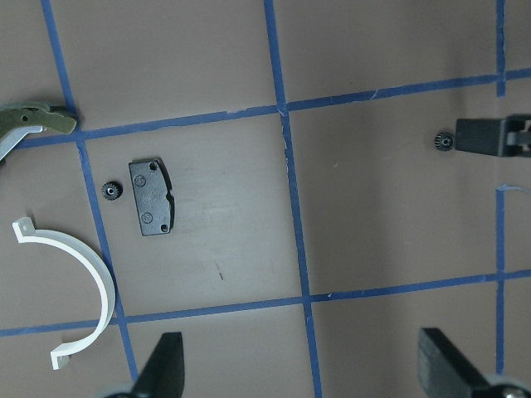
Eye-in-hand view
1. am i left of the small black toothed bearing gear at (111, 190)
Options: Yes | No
No
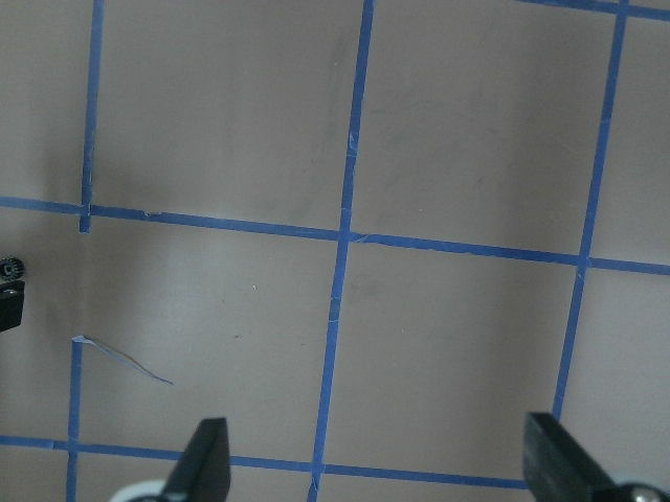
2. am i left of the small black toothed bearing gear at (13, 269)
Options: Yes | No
No
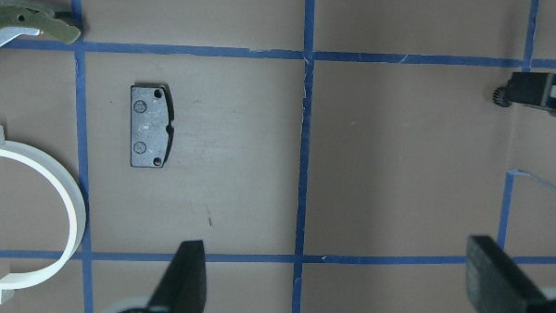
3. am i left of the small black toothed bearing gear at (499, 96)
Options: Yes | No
Yes
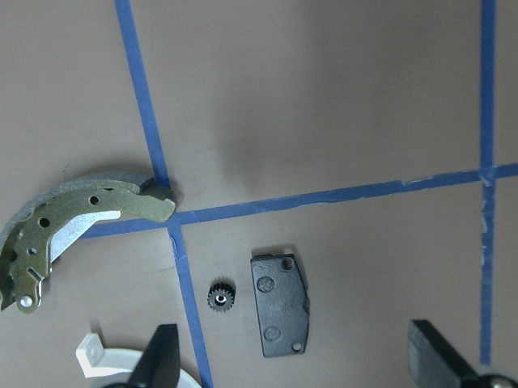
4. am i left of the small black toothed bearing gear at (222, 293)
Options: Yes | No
No
